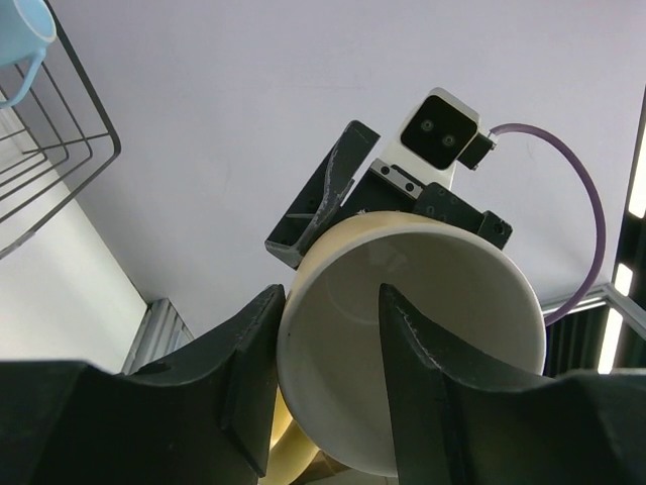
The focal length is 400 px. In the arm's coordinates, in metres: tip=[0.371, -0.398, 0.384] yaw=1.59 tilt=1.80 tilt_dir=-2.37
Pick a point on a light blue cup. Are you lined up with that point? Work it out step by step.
Light blue cup: pixel (27, 27)
Where the gripper would land if lowered straight down: (330, 293)
Offset right in the picture ~ -0.297 m
Offset up in the picture ~ 0.253 m
Picture right, in the arm's axes = (cos(yaw), sin(yaw)) = (cos(1.59), sin(1.59)) = (-0.019, 1.000)
Picture up, in the arm's axes = (-sin(yaw), cos(yaw)) = (-1.000, -0.019)
Move = offset right * picture right + offset up * picture up = -0.297 * (-0.019, 1.000) + 0.253 * (-1.000, -0.019) = (-0.247, -0.302) m
Goal = tip + move = (0.371, -0.398) + (-0.247, -0.302) = (0.124, -0.700) m
Length of the move = sqrt((-0.247)**2 + (-0.302)**2) = 0.390 m
Lined up (within 0.02 m)? 0.390 >= 0.02, so no
